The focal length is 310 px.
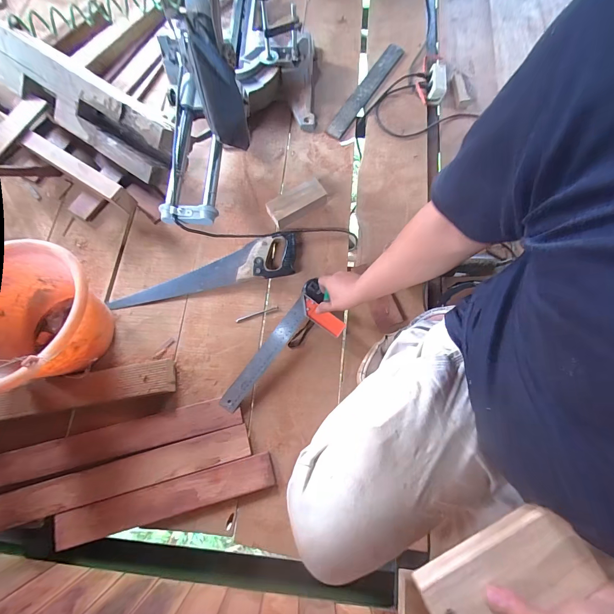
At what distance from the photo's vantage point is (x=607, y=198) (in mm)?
147

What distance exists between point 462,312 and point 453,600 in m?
0.305

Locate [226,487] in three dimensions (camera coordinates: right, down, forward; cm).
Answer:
(-16.4, 36.5, 62.9)

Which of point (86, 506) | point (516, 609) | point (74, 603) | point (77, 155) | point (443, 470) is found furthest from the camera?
point (77, 155)

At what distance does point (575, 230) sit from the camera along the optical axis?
16.5cm

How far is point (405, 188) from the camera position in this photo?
33.81 inches

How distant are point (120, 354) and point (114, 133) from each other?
0.562m

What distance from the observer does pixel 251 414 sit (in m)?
0.685

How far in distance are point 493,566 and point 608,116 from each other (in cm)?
35.0

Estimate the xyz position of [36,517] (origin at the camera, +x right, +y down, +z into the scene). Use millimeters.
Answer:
(-538, 419, 616)

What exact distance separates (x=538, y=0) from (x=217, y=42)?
122.1cm

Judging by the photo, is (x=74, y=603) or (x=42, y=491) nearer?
(x=74, y=603)

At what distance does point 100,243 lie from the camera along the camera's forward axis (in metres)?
0.801

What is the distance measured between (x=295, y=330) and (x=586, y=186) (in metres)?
0.606

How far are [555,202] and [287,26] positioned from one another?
0.927m

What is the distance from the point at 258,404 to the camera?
2.286ft

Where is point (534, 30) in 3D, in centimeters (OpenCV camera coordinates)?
(77.6, -94.0, 105.6)

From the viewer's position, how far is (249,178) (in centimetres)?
85.9

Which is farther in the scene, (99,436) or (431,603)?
(99,436)

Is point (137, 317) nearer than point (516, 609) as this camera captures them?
No

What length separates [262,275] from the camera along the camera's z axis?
75.3cm

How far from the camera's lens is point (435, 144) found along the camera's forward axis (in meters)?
0.919

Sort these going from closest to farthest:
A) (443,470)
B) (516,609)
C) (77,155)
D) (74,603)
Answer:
(516,609) → (443,470) → (74,603) → (77,155)
